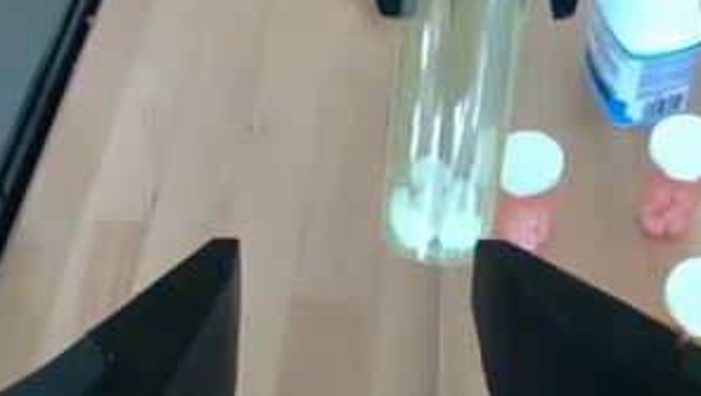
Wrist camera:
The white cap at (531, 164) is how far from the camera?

31.2 cm

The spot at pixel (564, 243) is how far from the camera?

36.0 cm

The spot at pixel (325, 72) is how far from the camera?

49.7 cm

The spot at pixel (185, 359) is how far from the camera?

7.1 cm

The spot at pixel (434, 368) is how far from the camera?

38.4 cm

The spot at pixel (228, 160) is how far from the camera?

47.2 cm

